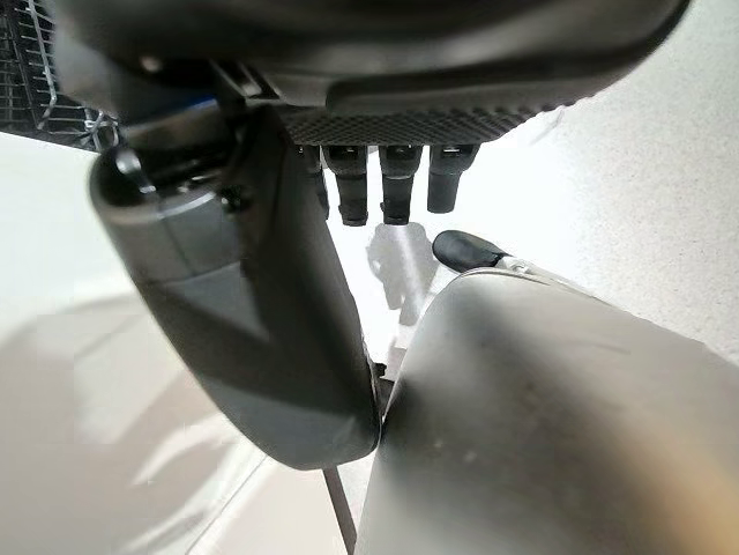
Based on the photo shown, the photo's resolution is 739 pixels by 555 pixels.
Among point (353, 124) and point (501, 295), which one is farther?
point (501, 295)

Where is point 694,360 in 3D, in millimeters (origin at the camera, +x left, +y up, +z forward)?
(-74, -16, 79)

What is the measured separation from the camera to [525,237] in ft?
2.108

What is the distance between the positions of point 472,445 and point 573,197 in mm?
687

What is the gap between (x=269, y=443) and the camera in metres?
0.081

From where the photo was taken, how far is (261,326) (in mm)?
59

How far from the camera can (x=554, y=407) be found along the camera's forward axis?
6.4 centimetres

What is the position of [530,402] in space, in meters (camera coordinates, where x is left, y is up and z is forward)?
(-0.030, -0.021, 0.066)

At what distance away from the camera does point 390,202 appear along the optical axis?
0.175m

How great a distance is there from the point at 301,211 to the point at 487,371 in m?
0.052

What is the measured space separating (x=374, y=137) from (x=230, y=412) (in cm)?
7.1

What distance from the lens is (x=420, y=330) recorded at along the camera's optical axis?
0.368 feet

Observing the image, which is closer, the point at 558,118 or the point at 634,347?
the point at 634,347

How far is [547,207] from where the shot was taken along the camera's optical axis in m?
0.633

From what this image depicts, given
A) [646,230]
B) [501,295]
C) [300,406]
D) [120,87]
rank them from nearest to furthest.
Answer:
[120,87] < [300,406] < [501,295] < [646,230]

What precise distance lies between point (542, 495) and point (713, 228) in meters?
0.796

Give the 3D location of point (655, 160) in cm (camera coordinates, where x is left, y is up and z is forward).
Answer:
(-49.5, 22.3, 60.4)

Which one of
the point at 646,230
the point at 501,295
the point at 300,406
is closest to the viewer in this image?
the point at 300,406

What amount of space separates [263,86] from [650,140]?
0.780 metres

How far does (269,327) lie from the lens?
6.0cm

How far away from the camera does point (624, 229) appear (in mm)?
616

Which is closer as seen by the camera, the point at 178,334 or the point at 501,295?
the point at 178,334

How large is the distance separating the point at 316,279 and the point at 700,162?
813 millimetres
